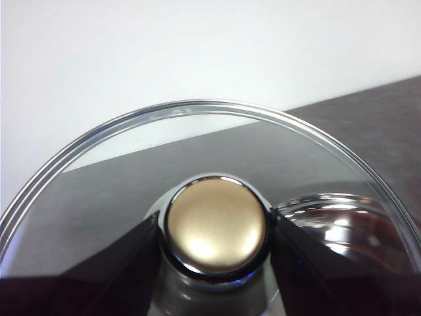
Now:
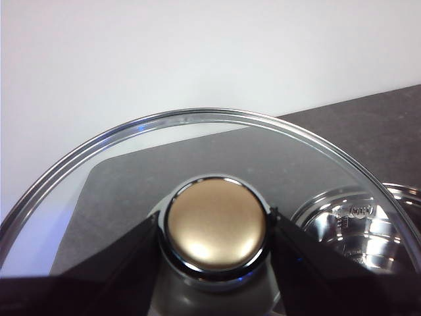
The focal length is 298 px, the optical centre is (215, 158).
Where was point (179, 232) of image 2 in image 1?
moved
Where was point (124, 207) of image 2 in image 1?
[74, 228]
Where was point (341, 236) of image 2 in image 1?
hidden
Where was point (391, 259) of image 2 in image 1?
hidden
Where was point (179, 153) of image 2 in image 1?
[134, 165]
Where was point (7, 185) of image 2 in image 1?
out of view
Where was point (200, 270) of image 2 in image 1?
moved
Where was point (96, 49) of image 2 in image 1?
[36, 57]
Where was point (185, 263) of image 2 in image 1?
moved
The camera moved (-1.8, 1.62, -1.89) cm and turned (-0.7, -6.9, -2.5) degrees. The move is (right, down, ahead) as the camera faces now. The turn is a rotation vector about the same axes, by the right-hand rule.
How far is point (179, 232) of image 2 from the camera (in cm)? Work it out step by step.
Same point in image 1: it moved, so can't triangulate
Depth ≈ 9.9 cm
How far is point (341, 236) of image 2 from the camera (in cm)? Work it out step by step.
Same point in image 1: hidden, so can't triangulate
Depth ≈ 42.9 cm
